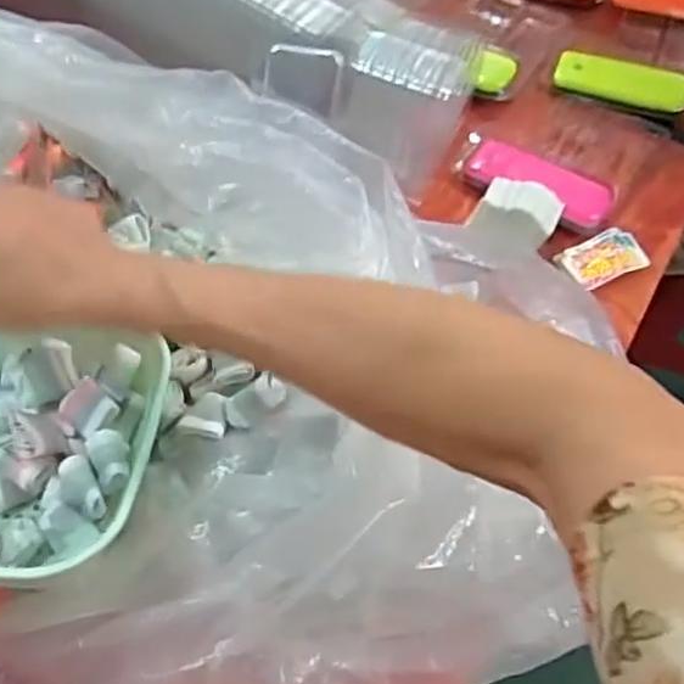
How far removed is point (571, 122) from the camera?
23.99 inches

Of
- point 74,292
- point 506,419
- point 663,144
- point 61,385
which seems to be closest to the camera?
point 506,419

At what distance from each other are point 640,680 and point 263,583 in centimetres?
20.6

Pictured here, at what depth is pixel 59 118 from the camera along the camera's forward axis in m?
0.417

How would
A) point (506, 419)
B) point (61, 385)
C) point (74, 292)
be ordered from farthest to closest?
point (61, 385) → point (74, 292) → point (506, 419)

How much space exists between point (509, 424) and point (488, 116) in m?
0.409

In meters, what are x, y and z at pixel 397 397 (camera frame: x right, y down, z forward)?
(0.019, 0.020, 0.267)

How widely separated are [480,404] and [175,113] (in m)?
0.255

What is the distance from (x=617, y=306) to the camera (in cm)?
53.7

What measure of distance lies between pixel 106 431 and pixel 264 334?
130 millimetres

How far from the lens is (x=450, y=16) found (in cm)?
64.8

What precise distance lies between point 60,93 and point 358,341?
0.257 meters

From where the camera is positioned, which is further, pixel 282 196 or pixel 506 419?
pixel 282 196

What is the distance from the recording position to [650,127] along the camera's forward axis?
60.8cm

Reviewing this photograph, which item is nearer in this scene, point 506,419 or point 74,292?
point 506,419

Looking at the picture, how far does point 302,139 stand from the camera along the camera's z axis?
40.0 cm

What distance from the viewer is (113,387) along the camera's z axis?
383 mm

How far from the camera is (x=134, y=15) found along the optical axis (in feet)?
1.786

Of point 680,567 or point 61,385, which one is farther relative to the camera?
point 61,385

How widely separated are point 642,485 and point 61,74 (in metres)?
0.349

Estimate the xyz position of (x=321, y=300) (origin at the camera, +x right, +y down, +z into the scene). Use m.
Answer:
(-0.008, -0.016, 0.268)

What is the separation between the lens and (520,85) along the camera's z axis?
24.36 inches

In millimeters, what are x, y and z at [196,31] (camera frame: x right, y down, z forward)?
(-106, -224, 512)
